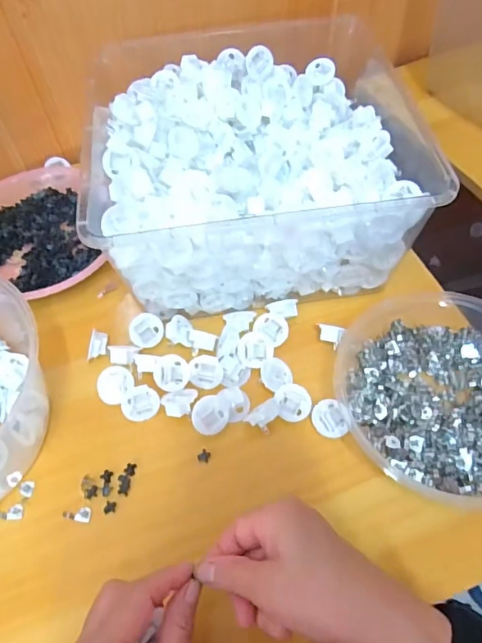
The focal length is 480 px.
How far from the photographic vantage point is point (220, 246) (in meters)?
0.402

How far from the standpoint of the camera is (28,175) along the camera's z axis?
0.581 metres

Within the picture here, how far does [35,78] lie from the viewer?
1.829ft

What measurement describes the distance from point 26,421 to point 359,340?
30.1cm

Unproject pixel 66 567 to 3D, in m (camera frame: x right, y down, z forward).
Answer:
(-0.133, 0.188, 0.369)

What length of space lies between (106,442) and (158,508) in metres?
0.075

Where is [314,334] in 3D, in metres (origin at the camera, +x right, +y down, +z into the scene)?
(0.072, 0.012, 0.471)

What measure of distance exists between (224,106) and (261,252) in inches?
7.48

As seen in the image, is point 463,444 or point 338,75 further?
point 338,75

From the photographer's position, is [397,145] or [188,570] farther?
[397,145]

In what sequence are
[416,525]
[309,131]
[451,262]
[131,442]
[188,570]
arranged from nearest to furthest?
[188,570] → [416,525] → [131,442] → [309,131] → [451,262]

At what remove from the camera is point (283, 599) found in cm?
26.0

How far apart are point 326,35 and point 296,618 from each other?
55.8cm

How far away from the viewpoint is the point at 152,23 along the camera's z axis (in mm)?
558

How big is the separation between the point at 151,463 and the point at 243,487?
0.080 m

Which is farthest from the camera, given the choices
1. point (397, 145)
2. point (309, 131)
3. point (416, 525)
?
point (309, 131)

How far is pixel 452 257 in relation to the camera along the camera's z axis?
1.113 meters

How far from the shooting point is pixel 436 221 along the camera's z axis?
1113 mm

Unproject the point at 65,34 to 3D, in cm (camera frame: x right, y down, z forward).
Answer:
(-19.4, -31.9, 53.6)

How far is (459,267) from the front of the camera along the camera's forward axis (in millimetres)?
1106

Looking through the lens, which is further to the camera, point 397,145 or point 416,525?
point 397,145

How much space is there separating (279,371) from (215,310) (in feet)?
0.298

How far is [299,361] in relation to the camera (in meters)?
0.459
